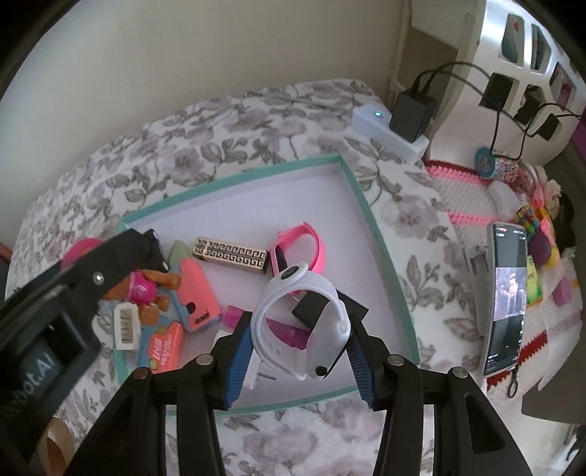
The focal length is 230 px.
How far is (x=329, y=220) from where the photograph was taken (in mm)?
238

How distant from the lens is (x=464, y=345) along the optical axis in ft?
0.590

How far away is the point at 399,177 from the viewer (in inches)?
10.19

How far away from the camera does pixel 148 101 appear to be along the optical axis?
1.091 feet

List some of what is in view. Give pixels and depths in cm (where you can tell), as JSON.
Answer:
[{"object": "white wristband", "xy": [322, 326], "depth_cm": 10.9}, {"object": "pink wristband", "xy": [311, 249]}, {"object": "gold patterned bar", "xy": [231, 255], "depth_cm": 21.2}, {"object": "teal-rimmed white tray", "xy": [361, 200], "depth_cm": 22.0}, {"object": "pink mat", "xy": [465, 190], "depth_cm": 26.5}, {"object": "phone", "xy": [505, 300]}]

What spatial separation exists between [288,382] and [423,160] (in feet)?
1.128

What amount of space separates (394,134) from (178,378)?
333mm

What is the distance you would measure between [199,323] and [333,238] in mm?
155

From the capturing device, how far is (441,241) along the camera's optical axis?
0.224 m

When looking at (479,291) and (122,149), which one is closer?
(479,291)

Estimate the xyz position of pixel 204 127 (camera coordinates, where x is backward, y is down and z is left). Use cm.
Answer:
(-32.3, -23.0, 16.3)

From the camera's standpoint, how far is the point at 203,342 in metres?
0.197

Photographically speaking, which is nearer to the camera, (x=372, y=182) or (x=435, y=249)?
(x=435, y=249)

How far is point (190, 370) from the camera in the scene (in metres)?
0.066

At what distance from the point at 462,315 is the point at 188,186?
1.232 ft

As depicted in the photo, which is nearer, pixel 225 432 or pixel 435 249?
pixel 225 432

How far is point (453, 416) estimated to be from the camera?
0.144 ft

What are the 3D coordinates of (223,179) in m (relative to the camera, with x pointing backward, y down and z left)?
(-0.231, -0.088, 0.082)
